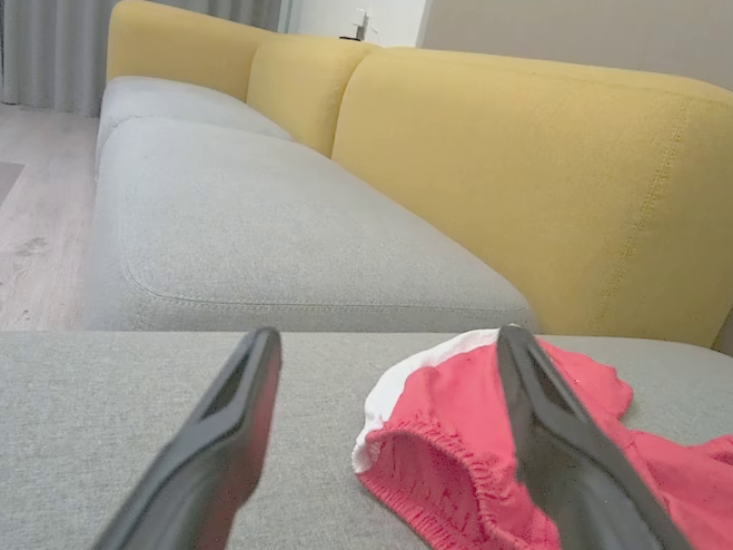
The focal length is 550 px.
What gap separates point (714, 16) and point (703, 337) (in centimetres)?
56.9

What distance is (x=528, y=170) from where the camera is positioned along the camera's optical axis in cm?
86.4

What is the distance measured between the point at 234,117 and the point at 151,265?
1313 millimetres

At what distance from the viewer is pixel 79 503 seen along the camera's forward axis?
224 millimetres

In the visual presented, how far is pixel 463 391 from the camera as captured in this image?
32.0 cm

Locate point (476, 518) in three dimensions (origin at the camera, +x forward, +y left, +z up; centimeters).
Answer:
(23.3, -4.9, -10.8)

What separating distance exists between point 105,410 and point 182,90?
2.08m

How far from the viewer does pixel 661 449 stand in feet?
1.03

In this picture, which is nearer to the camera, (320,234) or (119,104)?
(320,234)

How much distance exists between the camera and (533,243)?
2.751 ft

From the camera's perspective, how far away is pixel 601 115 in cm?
76.5

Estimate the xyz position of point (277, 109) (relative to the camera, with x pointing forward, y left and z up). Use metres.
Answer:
(2.110, 0.335, 0.626)

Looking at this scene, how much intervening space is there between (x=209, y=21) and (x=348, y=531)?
2.74 metres

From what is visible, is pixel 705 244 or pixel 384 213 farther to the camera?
pixel 384 213

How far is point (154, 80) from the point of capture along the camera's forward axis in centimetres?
237.5

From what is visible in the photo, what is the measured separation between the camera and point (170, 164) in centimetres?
94.0

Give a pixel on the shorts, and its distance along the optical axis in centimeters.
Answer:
(731, 537), 26.3 centimeters

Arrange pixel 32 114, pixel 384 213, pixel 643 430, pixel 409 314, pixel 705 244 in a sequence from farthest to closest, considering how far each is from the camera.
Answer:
pixel 32 114, pixel 384 213, pixel 705 244, pixel 409 314, pixel 643 430
